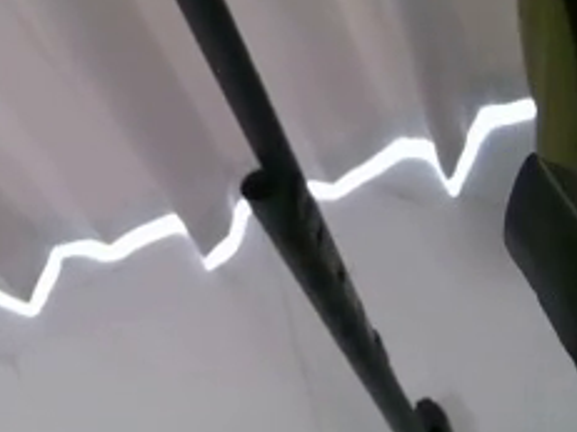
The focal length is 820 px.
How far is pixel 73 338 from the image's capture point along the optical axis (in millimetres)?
1426

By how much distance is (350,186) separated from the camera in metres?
1.454

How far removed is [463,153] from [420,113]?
0.344 feet

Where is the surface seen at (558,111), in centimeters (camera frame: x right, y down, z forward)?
(21.1, -8.4, 69.7)

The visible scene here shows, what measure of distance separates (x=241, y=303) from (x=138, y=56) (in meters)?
0.451

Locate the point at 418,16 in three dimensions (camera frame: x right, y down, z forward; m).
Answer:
(0.184, -0.294, 1.240)

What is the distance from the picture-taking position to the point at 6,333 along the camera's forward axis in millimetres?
1479

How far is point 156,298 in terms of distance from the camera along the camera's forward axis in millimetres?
1429

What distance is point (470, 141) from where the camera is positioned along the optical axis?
141.7cm

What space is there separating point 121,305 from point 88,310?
70 mm

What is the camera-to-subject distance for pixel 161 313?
1406mm

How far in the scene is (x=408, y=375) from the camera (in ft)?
3.953

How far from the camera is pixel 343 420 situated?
3.920 feet

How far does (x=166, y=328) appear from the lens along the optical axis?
1385 mm

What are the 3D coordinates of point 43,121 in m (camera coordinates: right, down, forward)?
(-0.389, -0.151, 1.244)
